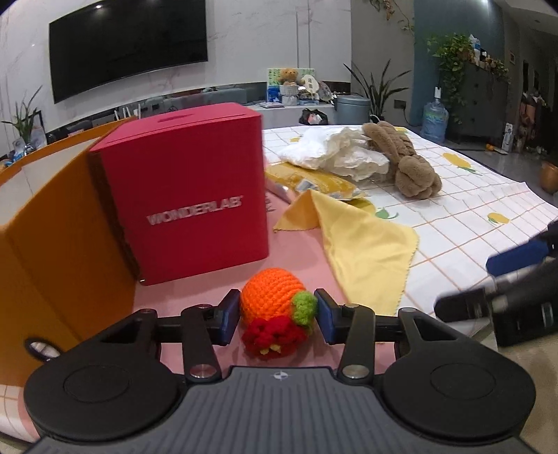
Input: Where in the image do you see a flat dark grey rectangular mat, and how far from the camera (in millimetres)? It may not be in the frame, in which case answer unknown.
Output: unknown
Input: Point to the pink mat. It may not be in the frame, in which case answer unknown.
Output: 300,251
